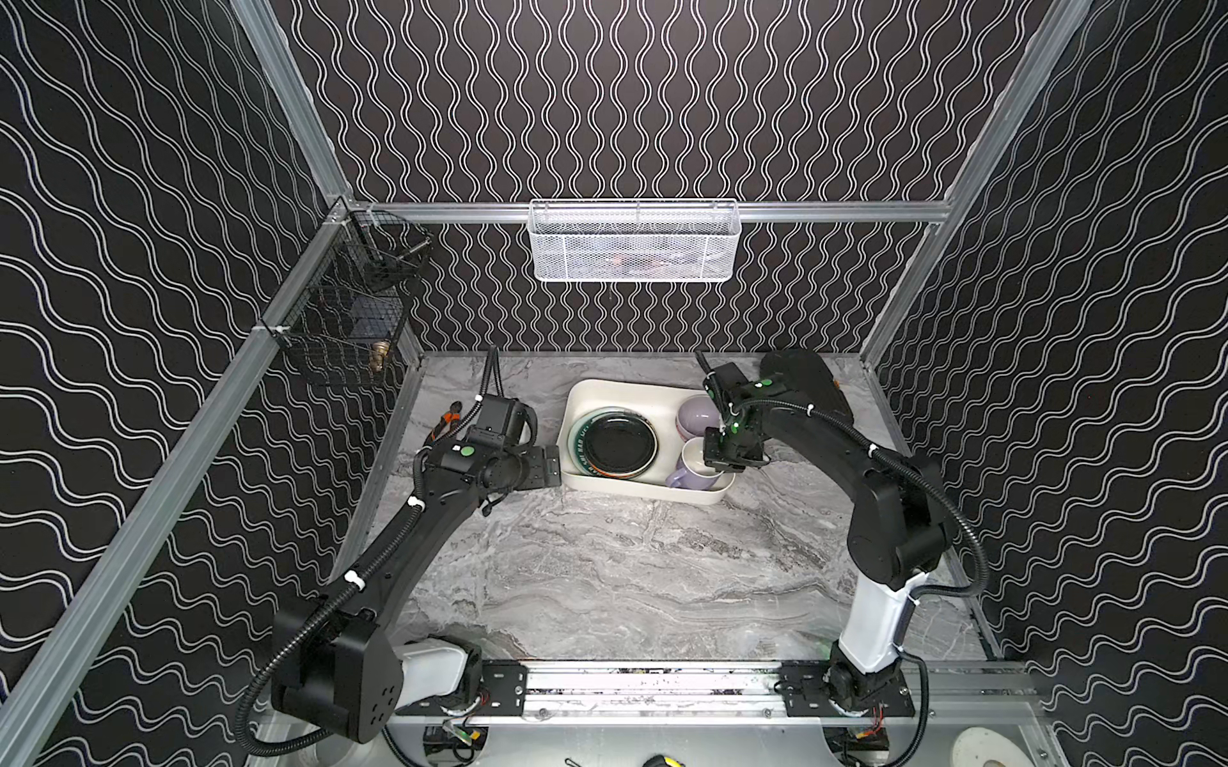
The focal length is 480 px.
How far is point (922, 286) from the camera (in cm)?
106.2
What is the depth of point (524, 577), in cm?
87.8
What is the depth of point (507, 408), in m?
0.64
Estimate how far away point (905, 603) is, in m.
0.57
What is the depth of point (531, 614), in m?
0.84
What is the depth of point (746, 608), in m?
0.84
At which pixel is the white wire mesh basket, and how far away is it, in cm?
(692, 245), 96.3 cm
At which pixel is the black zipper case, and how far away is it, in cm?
(813, 373), 111.0 cm
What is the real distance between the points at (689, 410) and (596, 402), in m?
0.22
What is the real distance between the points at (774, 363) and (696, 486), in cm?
41.3
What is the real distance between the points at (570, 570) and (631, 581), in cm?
11.4
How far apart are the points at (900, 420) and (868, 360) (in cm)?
18.5
